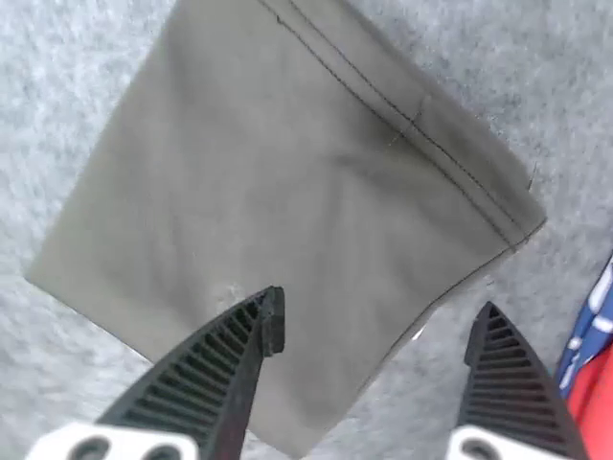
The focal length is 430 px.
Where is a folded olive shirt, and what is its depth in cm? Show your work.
Location: (287, 219)
Edges: (123, 96), (434, 310)
Apparent size = sqrt((434 - 123)^2 + (310 - 96)^2) = 378 px
Actual size: about 17.4 cm
Depth = focal length * actual size / apparent size = 430 * 17.4 / 378 = 19.8 cm
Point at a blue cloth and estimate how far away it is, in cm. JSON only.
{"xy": [598, 317], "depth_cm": 20.4}
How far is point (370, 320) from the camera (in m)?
0.22
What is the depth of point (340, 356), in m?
0.22
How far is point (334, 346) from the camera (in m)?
0.22
